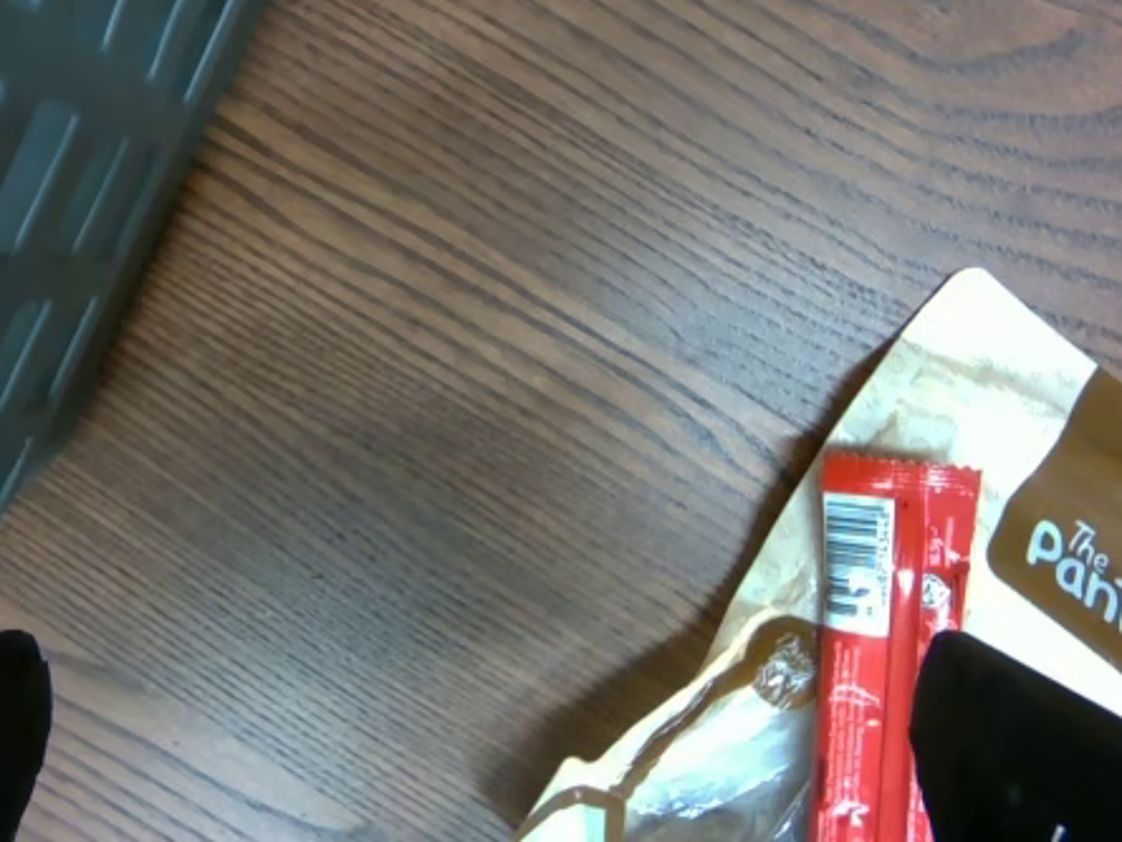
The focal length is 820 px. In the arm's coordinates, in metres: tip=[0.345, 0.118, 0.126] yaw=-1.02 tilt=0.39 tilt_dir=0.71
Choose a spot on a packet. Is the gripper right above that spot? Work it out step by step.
Packet: pixel (1118, 585)
Where the gripper would land: (498, 479)
Error right in the image ≈ 0.151 m
Error up in the image ≈ -0.019 m
Image right, in the arm's axes = (cos(yaw), sin(yaw)) = (cos(-1.02), sin(-1.02)) = (0.523, -0.852)
Image up, in the arm's axes = (-sin(yaw), cos(yaw)) = (0.852, 0.523)
Move = error right × image right + error up × image up = 0.151 × (0.523, -0.852) + (-0.019) × (0.852, 0.523) = (0.063, -0.139) m
Goal = tip + move = (0.345, 0.118) + (0.063, -0.139) = (0.408, -0.021) m
Length of the move = √(0.063² + (-0.139)²) = 0.153 m
Lined up (within 0.02 m)? 0.153 ≥ 0.02, so no
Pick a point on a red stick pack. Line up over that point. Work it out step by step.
Red stick pack: pixel (900, 504)
Where the gripper would land: (498, 479)
Error right in the image ≈ 0.096 m
Error up in the image ≈ 0.001 m
Image right, in the arm's axes = (cos(yaw), sin(yaw)) = (cos(-1.02), sin(-1.02)) = (0.523, -0.852)
Image up, in the arm's axes = (-sin(yaw), cos(yaw)) = (0.852, 0.523)
Move = error right × image right + error up × image up = 0.096 × (0.523, -0.852) + 0.001 × (0.852, 0.523) = (0.051, -0.081) m
Goal = tip + move = (0.345, 0.118) + (0.051, -0.081) = (0.396, 0.037) m
Length of the move = √(0.051² + (-0.081)²) = 0.096 m
Lined up before moving (within 0.02 m)? 0.096 ≥ 0.02, so no
